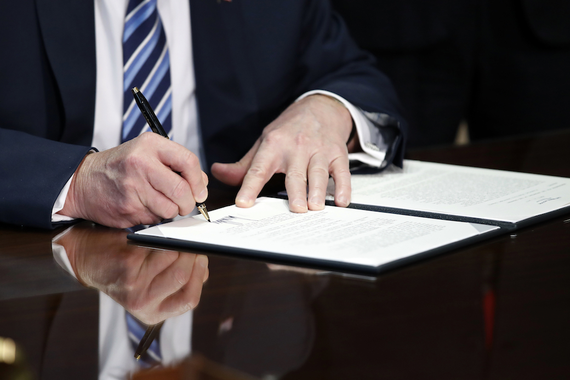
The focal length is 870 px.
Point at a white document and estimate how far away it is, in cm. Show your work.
Pixel: (318, 231)
Edges: (139, 231), (495, 229)
Span in pixels = sqrt((495 - 139)^2 + (231 - 229)^2) = 356 px
Real span: about 30.7 cm
Distance = focal length * real span / span in pixels = 870 * 30.7 / 356 = 75.0 cm
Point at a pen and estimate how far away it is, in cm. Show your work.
Pixel: (160, 131)
Edges: (135, 87), (209, 220)
Span in pixels = sqrt((209 - 135)^2 + (220 - 87)^2) = 152 px
Real span: about 14.9 cm
Distance = focal length * real span / span in pixels = 870 * 14.9 / 152 = 85.3 cm
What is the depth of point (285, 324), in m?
0.603
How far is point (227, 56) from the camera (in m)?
1.144
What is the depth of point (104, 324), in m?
0.610
